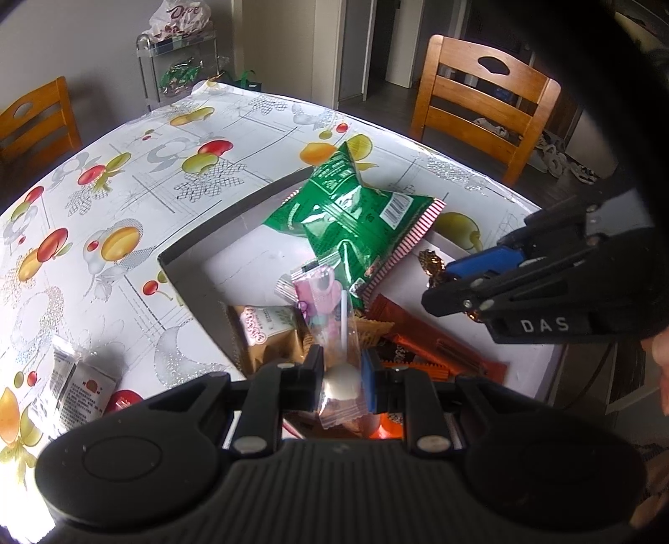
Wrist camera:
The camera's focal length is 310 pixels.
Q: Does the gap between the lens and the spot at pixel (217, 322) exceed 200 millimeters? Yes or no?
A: yes
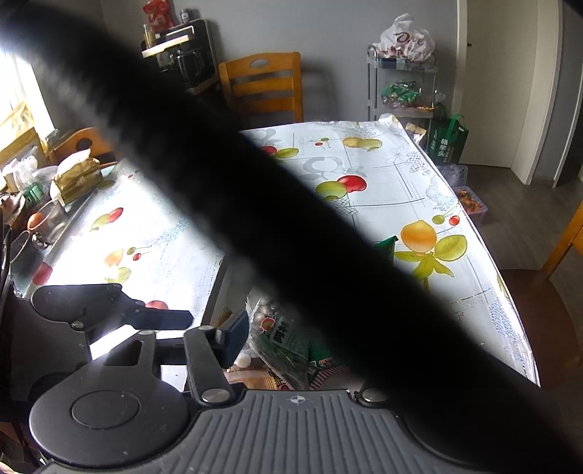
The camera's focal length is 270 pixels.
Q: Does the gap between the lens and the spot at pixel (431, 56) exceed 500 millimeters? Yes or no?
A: yes
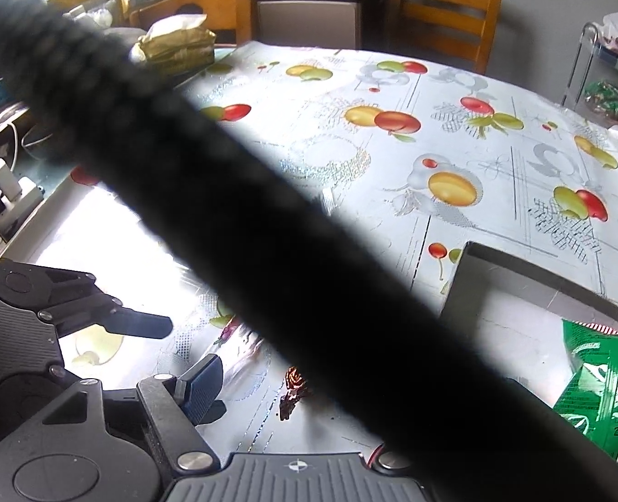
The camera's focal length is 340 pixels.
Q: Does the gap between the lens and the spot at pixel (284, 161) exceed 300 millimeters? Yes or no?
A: yes
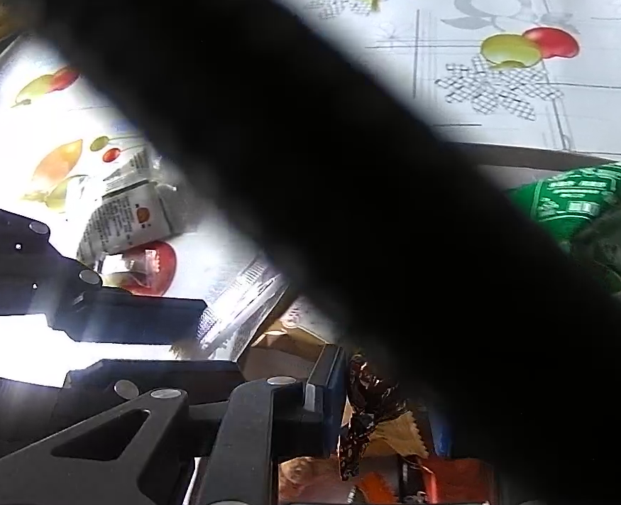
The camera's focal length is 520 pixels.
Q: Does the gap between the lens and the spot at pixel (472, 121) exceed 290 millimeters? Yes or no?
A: yes
